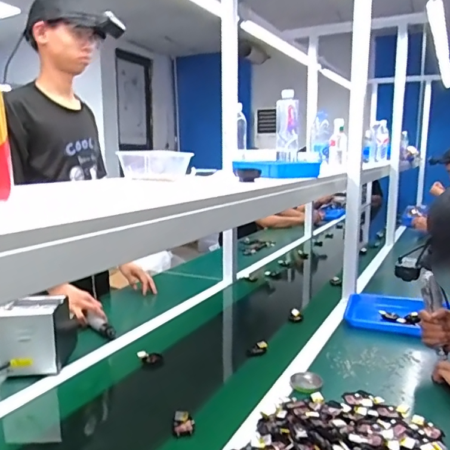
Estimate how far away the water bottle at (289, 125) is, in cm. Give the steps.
Opposite edges: (287, 89), (286, 160)
True size ≈ 20.6 cm
Size in the image = √((287 - 286)² + (160 - 89)²) = 71 px
Focal length ≈ 440 px
Distance = focal length × true size / size in the image = 440 × 20.6 / 71 = 127.7 cm
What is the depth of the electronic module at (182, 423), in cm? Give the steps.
Opposite edges: (183, 410), (183, 436)
True size ≈ 4.7 cm
Size in the image = 436 - 410 = 26 px
Distance = focal length × true size / size in the image = 440 × 4.7 / 26 = 79.5 cm
